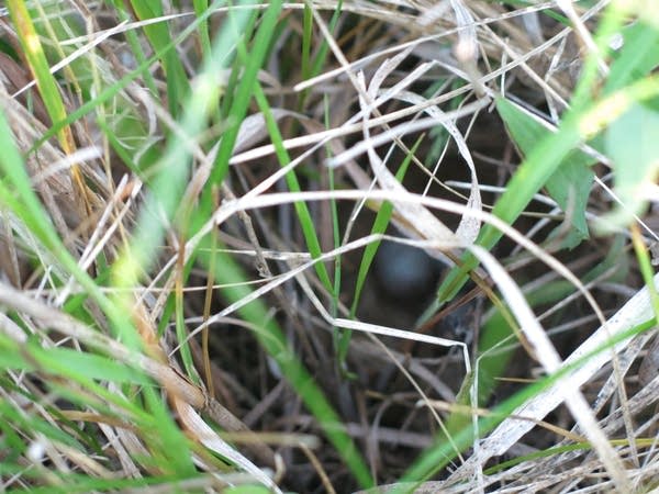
Query: Which has the larger depth value, the green grass blade @ (x=287, y=361) or the dark round object? Answer in a sentence.
Result: Measured from the camera, the farther of the green grass blade @ (x=287, y=361) and the dark round object is the dark round object.
Query: distance the broad green leaf @ (x=563, y=176) and the green grass blade @ (x=287, y=361)
A rough figure will do. Answer in a sentence.
Result: A string stretched from the broad green leaf @ (x=563, y=176) to the green grass blade @ (x=287, y=361) would measure 8 cm.
